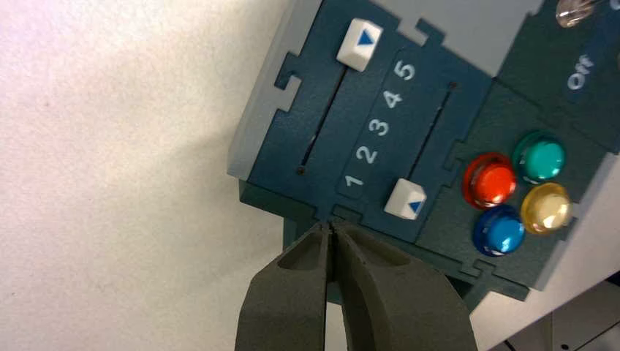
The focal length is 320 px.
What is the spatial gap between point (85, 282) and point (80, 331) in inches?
1.59

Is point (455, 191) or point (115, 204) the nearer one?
point (455, 191)

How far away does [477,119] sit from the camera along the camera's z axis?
0.174 metres

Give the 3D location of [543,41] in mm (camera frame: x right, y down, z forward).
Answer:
(129, -75, 173)

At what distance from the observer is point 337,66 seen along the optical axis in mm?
151

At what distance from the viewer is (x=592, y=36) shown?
0.179 meters

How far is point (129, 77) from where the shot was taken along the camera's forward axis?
8.18 inches

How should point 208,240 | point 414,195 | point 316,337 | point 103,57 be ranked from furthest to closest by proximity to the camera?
point 208,240
point 103,57
point 414,195
point 316,337

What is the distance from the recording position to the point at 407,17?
6.06 inches

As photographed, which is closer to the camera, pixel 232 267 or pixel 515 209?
pixel 515 209

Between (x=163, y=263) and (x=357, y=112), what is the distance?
0.184 meters

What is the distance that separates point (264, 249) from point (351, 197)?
11.4 cm

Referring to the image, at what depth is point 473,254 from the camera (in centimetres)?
19.3

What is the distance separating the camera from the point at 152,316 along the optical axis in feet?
0.801

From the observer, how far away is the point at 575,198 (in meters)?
0.202

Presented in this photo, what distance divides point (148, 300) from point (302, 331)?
220 millimetres

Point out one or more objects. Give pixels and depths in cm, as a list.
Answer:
- sliders (404, 199): 16.5 cm

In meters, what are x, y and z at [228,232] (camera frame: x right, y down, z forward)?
(-0.062, 0.043, 0.244)
